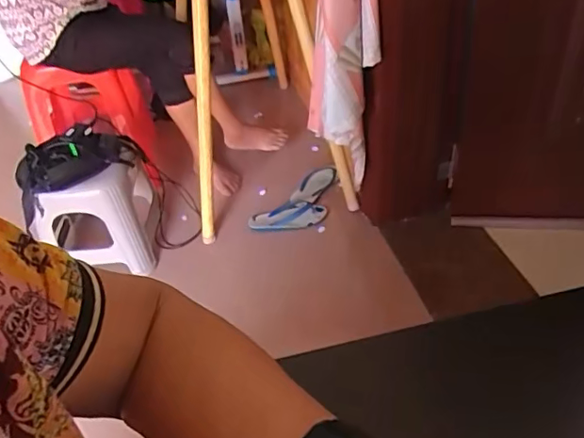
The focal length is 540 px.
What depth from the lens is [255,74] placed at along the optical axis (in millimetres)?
2401

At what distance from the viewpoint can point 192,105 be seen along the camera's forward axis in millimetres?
1635

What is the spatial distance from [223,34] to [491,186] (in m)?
1.457

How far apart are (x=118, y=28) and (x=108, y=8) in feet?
0.194

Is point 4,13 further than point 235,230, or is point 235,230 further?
point 235,230

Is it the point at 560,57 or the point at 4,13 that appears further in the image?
the point at 4,13

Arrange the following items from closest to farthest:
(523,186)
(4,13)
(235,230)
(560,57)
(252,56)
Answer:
(560,57)
(4,13)
(523,186)
(235,230)
(252,56)

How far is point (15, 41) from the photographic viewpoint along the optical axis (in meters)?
1.473

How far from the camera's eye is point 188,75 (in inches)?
61.64

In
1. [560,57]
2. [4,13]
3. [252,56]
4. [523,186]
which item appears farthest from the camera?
[252,56]

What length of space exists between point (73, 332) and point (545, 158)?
147.3 centimetres

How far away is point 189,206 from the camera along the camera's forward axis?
174.9 centimetres

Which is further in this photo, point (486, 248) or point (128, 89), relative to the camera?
point (128, 89)

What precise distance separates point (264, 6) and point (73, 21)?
940 millimetres

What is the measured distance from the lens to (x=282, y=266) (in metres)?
1.676

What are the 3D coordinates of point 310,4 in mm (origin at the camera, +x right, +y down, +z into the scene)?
(45, -526, 1327)

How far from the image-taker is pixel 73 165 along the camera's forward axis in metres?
1.402

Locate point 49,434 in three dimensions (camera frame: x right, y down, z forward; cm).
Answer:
(-12.0, 10.7, 26.8)

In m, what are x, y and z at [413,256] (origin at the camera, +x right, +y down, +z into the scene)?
(0.367, 0.113, 1.635)

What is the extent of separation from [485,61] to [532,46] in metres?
0.128

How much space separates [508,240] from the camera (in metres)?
1.635

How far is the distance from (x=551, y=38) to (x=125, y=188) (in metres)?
1.102

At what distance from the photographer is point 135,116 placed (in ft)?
5.725
